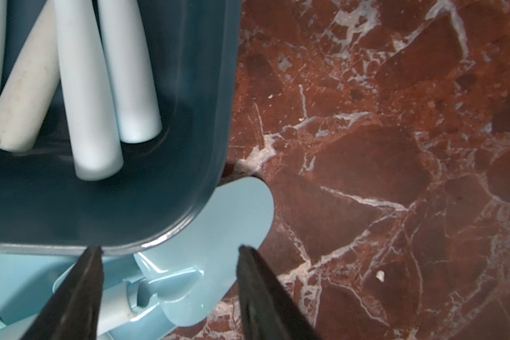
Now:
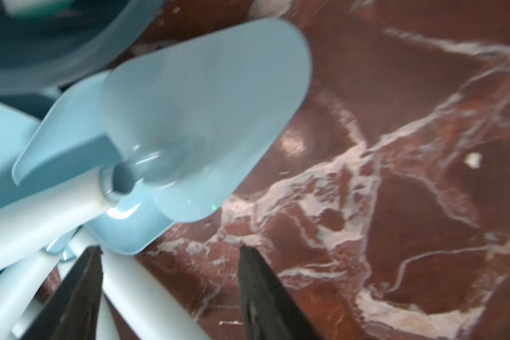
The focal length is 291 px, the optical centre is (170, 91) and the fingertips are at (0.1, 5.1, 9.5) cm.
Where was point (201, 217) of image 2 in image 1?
[197, 322]
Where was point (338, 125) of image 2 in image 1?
[293, 247]
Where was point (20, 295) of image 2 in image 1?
out of view
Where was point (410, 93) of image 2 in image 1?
[338, 228]
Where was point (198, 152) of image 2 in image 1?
[199, 273]
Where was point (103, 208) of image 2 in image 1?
[129, 318]
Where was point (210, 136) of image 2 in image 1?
[208, 260]
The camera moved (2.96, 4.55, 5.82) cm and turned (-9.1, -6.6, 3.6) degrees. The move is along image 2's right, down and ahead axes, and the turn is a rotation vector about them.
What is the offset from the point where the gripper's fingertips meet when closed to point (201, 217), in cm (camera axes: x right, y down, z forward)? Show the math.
Same point in image 1: (197, 322)
Lens distortion: small, but non-square pixels can throw off triangulation
Depth ≈ 13.0 cm
Right of the camera ≈ 1.4 cm
Down from the camera ≈ 5.2 cm
From the fingertips = (right, down, depth) - fingertips = (1.4, 5.2, 13.0) - (0.1, 5.1, 9.5) = (1.3, 0.1, 3.5) cm
Between the fingers? no
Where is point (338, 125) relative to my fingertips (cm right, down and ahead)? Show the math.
Same point in image 1: (293, 247)
Lens distortion: small, but non-square pixels can throw off triangulation
Depth ≈ 13.7 cm
Right of the camera = (x - centre x) × depth / focal length = (338 - 170) × 13.7 / 291 = 7.9 cm
Down from the camera = (y - centre y) × depth / focal length = (125 - 91) × 13.7 / 291 = 1.6 cm
From the fingertips = (right, down, depth) - fingertips = (7.9, 1.6, 13.7) - (0.1, 5.1, 9.5) = (7.8, -3.5, 4.2) cm
Between the fingers? no
